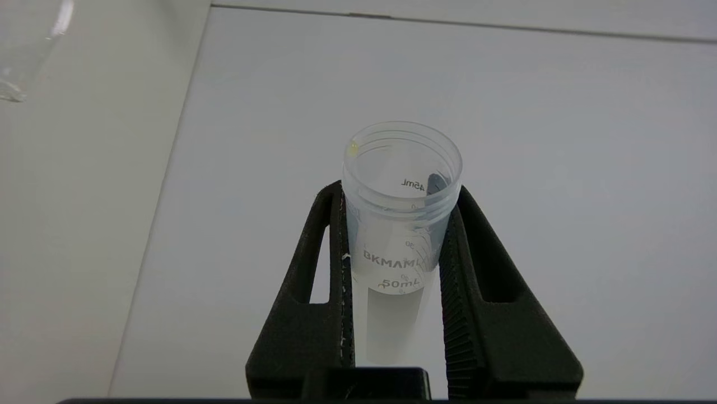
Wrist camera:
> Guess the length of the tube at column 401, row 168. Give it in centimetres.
7.5
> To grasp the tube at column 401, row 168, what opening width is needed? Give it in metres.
0.040
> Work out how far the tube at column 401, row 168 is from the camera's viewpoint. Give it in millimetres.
161
